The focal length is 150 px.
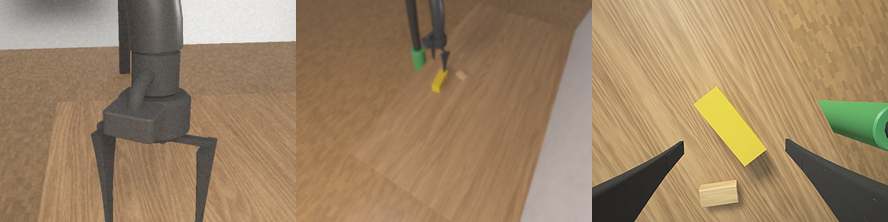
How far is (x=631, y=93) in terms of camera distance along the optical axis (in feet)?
0.848

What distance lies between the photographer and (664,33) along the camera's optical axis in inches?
9.92

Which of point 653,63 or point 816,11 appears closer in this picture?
point 653,63

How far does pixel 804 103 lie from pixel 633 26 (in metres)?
0.322

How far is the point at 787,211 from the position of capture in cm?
29.4

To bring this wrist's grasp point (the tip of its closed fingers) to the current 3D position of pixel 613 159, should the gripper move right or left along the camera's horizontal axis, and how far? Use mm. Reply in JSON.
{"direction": "left", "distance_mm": 222}

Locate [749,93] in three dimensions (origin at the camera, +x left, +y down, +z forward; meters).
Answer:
(-0.017, -0.032, 0.269)

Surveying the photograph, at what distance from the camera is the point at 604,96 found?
0.842ft

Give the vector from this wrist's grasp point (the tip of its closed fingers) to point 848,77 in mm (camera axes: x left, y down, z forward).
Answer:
(-674, -239, 781)

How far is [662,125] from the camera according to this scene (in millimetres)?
266

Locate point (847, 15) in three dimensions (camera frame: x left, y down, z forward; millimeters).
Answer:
(-637, -568, 887)

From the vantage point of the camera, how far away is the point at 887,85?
941 millimetres

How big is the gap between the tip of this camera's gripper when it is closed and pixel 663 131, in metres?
0.182

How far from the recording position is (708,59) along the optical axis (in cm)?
26.0

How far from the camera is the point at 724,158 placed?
0.278m

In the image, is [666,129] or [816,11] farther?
[816,11]

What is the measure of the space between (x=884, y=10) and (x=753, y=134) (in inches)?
49.37

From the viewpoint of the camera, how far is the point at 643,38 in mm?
251

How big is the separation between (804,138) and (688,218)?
0.269m

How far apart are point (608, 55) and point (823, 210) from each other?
1.598 ft

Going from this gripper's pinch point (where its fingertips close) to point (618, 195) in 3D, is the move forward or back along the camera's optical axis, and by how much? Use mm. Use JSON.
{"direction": "back", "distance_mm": 80}

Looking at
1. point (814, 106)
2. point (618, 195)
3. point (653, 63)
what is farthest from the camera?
point (814, 106)

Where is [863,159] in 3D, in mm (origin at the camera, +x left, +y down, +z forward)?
(-814, 321, 980)

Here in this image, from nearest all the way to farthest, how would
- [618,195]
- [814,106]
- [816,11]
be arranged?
[618,195], [814,106], [816,11]

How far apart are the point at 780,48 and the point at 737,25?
3.31 inches

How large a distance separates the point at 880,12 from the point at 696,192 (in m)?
1.337
